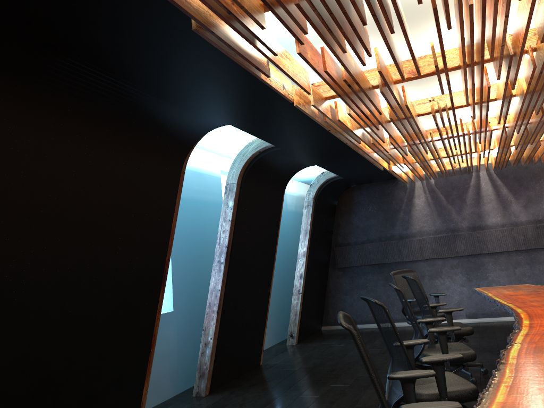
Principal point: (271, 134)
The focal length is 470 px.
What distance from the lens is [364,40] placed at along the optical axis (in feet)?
10.3

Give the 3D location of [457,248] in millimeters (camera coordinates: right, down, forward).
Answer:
(3835, 2360, 9624)

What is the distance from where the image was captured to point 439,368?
320 cm

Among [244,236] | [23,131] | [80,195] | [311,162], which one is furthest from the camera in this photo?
[311,162]

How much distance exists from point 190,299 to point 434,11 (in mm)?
5622

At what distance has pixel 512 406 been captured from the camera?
2.11 meters

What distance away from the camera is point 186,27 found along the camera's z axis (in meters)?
2.97

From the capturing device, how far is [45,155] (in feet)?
11.6

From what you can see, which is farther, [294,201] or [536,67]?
[294,201]

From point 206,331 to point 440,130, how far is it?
4017mm

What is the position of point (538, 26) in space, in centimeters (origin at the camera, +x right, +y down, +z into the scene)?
(195, -79, 340)

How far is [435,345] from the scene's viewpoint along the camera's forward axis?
475cm

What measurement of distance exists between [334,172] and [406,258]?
296 cm

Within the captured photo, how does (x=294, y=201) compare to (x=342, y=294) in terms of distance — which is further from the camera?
(x=294, y=201)

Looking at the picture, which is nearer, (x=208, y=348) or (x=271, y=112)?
(x=271, y=112)

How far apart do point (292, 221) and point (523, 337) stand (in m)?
8.02

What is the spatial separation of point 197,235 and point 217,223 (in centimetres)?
69

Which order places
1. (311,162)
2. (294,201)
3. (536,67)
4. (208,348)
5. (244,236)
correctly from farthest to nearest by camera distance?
1. (294,201)
2. (311,162)
3. (244,236)
4. (208,348)
5. (536,67)

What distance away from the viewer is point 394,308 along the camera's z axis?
988 cm

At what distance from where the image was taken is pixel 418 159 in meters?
7.85

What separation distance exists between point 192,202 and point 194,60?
4401 millimetres

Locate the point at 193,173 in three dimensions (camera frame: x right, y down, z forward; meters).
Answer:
(-1.30, 0.65, 7.65)

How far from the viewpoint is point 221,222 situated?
6.37 m
